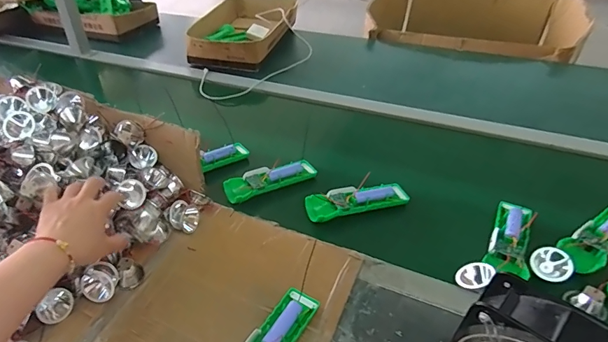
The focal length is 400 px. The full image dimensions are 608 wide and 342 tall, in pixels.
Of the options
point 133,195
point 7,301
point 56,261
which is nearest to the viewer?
point 7,301

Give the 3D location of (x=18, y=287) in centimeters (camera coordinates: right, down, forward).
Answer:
(-25.5, 10.4, 32.2)

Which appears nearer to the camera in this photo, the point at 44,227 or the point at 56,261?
the point at 56,261

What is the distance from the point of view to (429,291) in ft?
1.756

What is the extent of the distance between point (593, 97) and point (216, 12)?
90.1cm

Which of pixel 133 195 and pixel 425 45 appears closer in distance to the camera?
pixel 133 195

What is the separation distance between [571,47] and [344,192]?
0.671 metres

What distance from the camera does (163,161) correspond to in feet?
2.022

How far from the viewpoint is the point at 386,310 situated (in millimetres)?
518

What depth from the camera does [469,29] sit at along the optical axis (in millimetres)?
1385

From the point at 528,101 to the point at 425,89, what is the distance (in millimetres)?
194

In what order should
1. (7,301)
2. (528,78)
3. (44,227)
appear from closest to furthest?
(7,301) < (44,227) < (528,78)

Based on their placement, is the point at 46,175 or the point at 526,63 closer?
the point at 46,175

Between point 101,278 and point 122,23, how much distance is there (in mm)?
847

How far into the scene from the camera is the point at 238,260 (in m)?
0.553

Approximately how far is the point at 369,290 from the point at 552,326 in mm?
215

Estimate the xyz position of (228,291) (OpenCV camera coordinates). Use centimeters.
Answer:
(-10.1, 15.9, 51.6)

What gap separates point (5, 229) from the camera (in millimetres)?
439

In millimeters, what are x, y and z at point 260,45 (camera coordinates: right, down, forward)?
(-110, -297, 972)

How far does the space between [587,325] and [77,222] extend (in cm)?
47.4

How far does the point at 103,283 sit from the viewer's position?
1.583ft

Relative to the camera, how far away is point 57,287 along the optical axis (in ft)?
1.492

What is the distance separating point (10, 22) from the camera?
109.0 cm
